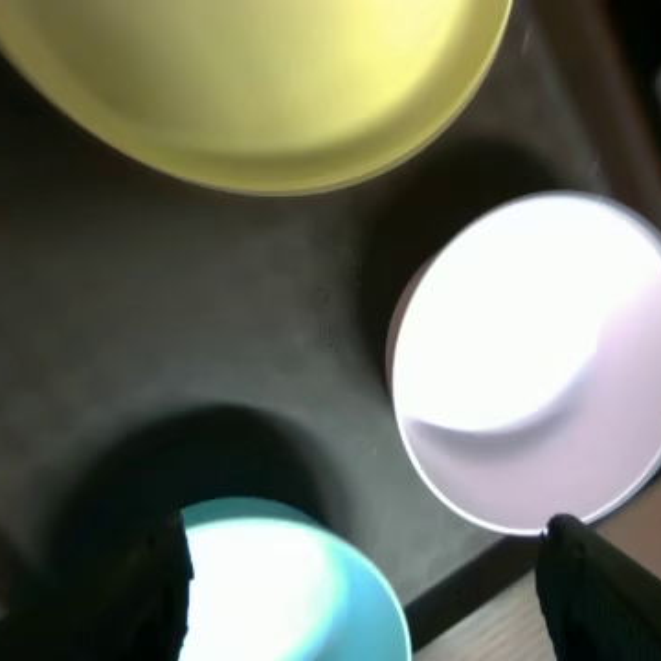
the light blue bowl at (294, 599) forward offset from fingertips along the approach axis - 4 in
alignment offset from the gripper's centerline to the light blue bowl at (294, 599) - Left 1 in / down 5 in
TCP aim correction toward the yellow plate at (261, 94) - Left 1 in / up 2 in
